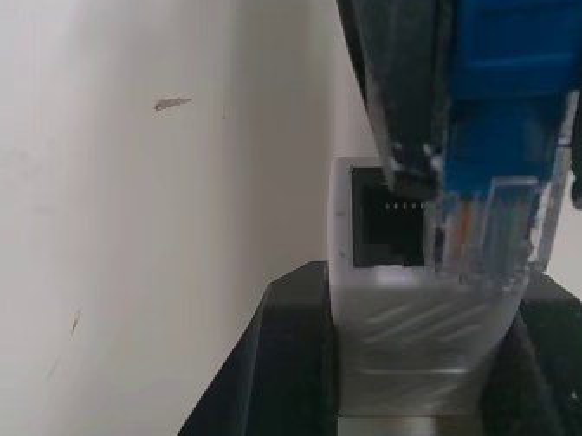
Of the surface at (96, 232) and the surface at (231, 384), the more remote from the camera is the surface at (96, 232).
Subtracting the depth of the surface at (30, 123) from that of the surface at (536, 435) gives -7.7 centimetres.
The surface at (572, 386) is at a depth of 6.3 centimetres.
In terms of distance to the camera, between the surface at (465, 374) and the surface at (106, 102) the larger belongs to the surface at (106, 102).
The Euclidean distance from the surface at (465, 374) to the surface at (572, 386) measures 1.7 centimetres.
